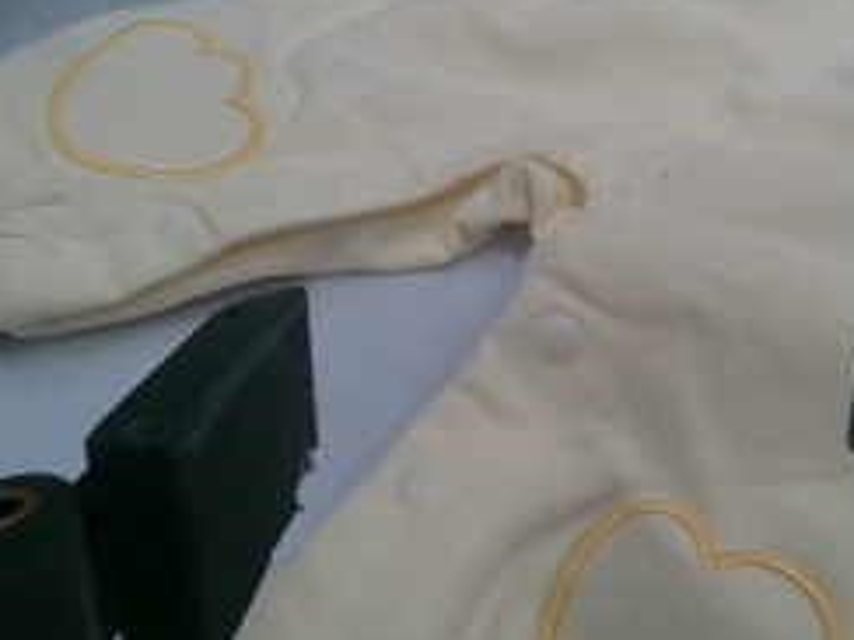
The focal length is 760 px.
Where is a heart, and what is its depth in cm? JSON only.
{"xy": [155, 117], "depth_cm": 21.7}
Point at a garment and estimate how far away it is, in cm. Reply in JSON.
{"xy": [806, 89], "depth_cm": 22.8}
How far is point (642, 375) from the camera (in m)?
0.156
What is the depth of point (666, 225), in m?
0.175
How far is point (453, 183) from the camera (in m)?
0.196
